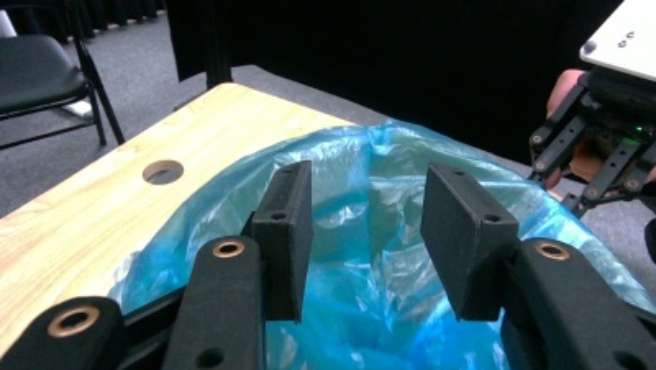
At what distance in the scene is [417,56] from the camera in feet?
4.129

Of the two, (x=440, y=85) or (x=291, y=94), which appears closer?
(x=440, y=85)

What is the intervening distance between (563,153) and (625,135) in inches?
1.50

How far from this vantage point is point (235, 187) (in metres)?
0.168

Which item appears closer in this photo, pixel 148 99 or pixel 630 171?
pixel 630 171

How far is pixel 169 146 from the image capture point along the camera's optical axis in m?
0.505

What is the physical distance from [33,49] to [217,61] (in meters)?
0.595

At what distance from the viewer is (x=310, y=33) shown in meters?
1.401

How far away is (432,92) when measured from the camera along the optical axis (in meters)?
1.323

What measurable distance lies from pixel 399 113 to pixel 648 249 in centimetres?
111.7

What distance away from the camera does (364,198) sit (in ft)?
0.612

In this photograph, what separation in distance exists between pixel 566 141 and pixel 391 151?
0.476 feet

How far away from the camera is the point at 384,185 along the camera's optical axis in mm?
189

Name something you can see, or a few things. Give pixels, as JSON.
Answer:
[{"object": "blue bag", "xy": [374, 311]}]

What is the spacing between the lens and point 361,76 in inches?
55.91

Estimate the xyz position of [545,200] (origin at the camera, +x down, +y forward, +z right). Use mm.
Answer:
(9, 193, 120)

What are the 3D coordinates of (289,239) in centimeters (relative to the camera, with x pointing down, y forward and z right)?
(1.1, 7.5, -0.8)

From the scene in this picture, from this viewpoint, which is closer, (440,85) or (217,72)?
(440,85)
